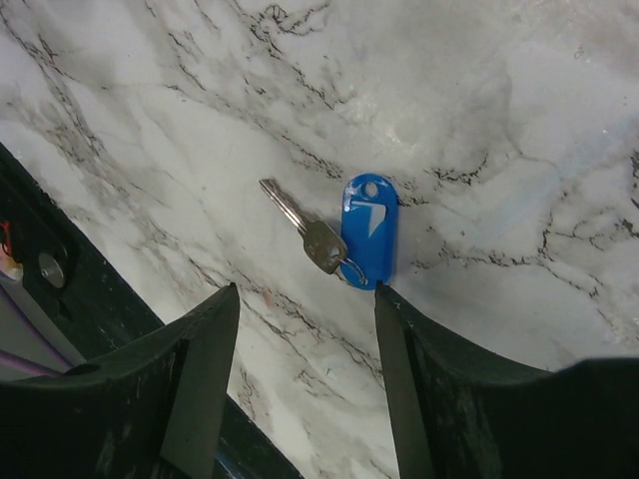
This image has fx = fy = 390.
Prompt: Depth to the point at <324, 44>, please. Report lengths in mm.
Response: 143 mm.

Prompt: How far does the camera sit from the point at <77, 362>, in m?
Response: 0.356 m.

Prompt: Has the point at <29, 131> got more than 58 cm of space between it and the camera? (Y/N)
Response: N.

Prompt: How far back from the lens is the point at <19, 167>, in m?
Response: 0.283 m.

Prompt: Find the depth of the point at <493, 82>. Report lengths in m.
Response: 0.122 m.

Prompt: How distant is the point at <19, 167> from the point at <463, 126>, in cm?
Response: 31.0 cm.

